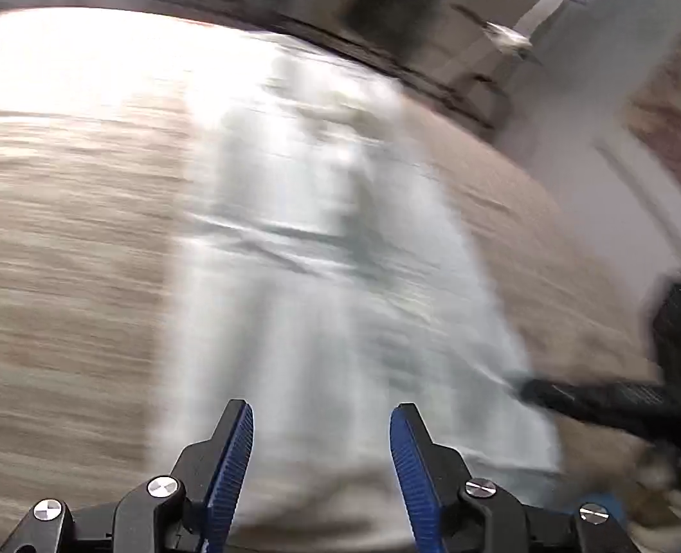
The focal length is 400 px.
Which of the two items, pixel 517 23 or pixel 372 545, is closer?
pixel 372 545

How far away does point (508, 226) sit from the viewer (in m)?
0.48

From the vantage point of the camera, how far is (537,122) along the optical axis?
1.45 meters

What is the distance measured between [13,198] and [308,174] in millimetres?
207

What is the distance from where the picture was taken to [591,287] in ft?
1.85

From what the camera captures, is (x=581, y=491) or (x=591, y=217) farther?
(x=591, y=217)

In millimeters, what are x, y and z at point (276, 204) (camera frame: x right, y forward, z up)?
(-43, 261, 49)

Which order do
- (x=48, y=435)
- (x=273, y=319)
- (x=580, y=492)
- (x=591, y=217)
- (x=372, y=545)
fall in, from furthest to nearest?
(x=591, y=217), (x=580, y=492), (x=273, y=319), (x=372, y=545), (x=48, y=435)

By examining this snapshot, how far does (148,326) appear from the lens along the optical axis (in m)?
0.17

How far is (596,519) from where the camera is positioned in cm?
6.0

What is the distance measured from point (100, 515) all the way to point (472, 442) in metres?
0.21

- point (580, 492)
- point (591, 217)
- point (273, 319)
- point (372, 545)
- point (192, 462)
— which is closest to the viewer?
point (192, 462)

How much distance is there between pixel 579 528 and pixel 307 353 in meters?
0.15

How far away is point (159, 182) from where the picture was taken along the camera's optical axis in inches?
9.20

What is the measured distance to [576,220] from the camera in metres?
1.25

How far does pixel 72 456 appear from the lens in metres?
0.12

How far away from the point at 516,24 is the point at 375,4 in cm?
86.4

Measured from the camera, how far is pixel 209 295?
199 mm

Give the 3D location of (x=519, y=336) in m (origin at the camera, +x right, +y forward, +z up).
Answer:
(0.160, 0.324, -0.050)

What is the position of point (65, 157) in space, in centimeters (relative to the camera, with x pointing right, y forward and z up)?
(-18.3, 21.2, 8.6)

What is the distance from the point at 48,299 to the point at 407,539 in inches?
8.18

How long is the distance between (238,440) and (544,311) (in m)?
0.38
